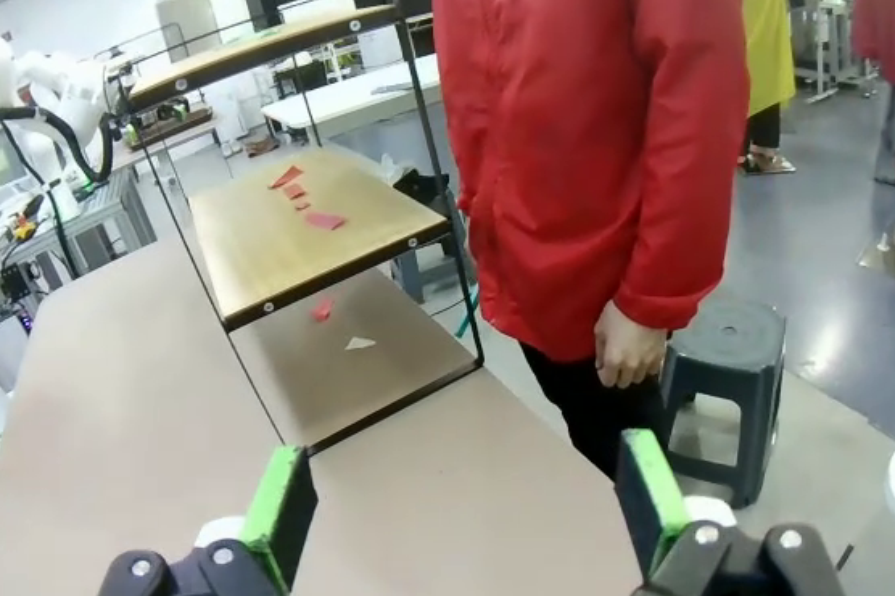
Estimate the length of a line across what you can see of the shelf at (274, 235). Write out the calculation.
True size ≈ 19.9 cm
Endpoints: (207, 265), (390, 185)
Apparent size = √((390 − 207)² + (265 − 185)²) = 200 px
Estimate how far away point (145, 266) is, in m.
1.010
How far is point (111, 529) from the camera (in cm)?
45.9
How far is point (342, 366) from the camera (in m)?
0.616
